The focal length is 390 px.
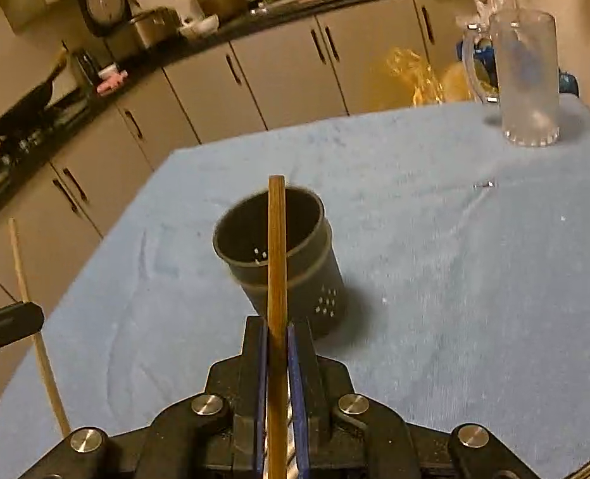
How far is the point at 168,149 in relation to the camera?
5.145 feet

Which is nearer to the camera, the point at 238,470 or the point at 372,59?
the point at 238,470

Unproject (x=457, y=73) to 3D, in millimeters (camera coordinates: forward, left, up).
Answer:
(766, -372, 368)

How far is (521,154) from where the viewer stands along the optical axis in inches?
15.26

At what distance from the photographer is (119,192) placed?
129.9 centimetres

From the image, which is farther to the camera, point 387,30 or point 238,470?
point 387,30

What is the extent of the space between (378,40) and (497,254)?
4.018 feet

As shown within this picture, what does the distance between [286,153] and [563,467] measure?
0.499 metres

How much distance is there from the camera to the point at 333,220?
0.408 m

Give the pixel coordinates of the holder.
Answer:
(309, 279)

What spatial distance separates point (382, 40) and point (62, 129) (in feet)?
3.853

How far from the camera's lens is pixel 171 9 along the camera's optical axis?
164.5 centimetres

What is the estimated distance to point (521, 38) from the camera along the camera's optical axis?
1.046 ft

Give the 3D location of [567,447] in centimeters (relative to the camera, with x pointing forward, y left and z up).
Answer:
(17.3, -17.3, -13.1)

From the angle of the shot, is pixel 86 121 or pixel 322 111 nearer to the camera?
pixel 86 121

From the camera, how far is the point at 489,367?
0.777 ft

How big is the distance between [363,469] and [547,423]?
8.19 inches

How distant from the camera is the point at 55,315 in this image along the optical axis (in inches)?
17.11
